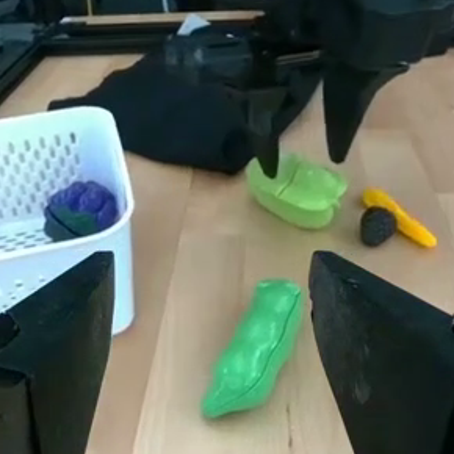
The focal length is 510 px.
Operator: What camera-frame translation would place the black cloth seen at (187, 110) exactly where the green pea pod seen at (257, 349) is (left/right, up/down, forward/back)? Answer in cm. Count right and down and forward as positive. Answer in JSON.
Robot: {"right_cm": 2.5, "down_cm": 15.4, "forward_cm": -24.3}
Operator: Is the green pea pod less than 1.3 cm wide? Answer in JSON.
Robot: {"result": false}
